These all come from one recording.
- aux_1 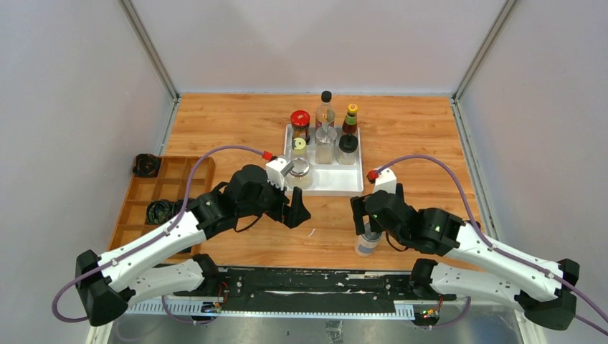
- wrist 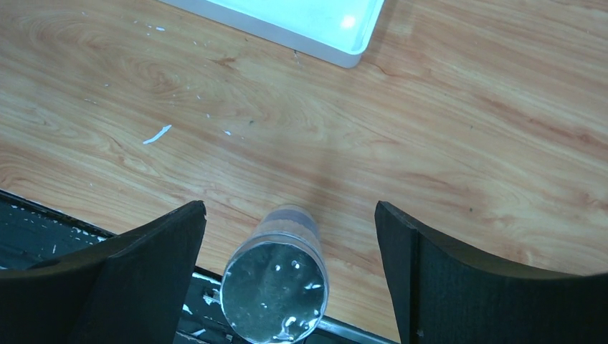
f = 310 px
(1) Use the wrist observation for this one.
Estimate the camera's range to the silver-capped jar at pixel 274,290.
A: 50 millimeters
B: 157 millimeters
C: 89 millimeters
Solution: B
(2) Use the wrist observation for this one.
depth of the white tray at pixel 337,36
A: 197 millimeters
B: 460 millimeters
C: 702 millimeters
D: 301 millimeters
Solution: D
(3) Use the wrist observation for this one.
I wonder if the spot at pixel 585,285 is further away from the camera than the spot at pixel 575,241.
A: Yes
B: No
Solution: B
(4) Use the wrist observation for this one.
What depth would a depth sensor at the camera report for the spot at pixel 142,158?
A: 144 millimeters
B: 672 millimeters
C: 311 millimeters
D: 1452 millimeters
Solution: C
